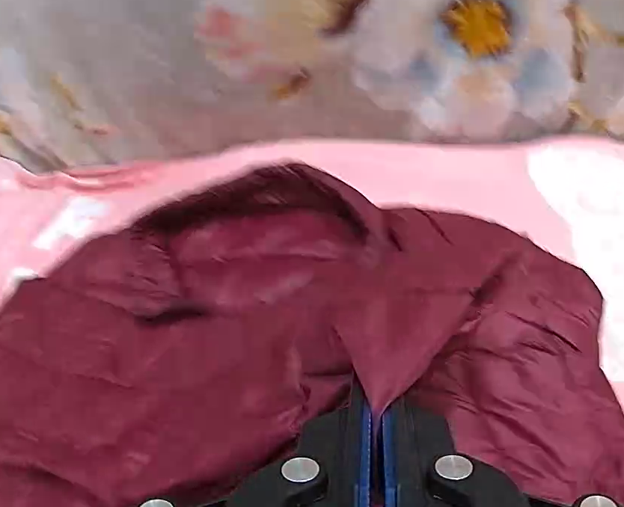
Prompt: Find the depth of the surface at 435,16.
Response: 361mm or so.

Prompt: Now find how far the surface at 503,173 is from the surface at 78,244.
Response: About 472mm, straight-line.

Prompt: Between the surface at 203,158 and the surface at 433,187, how far is it?
Response: About 277mm apart.

Prompt: What's the distance to the surface at 48,393 from the camera position?
Response: The depth is 322mm.

Prompt: What's the range from the camera to the surface at 203,158?
Response: Approximately 540mm.

